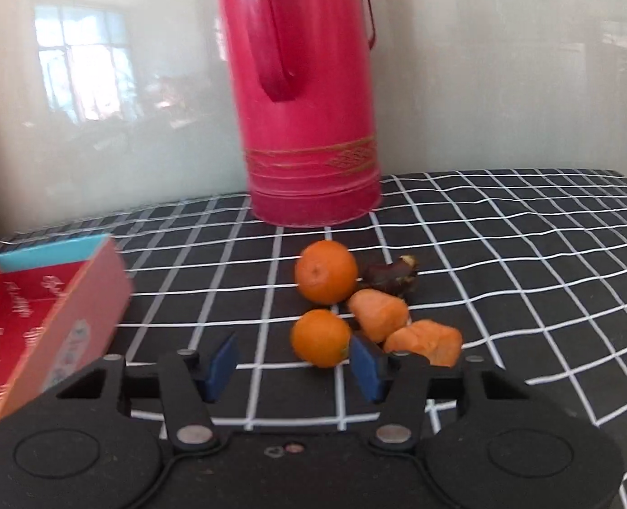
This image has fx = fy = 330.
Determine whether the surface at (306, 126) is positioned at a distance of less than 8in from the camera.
no

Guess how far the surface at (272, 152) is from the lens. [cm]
approximately 29.3cm

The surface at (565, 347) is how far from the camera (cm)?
approximately 15.8cm

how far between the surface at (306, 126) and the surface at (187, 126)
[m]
approximately 0.214m

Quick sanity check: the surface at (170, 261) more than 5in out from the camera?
yes

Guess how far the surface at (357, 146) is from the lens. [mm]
approximately 298mm

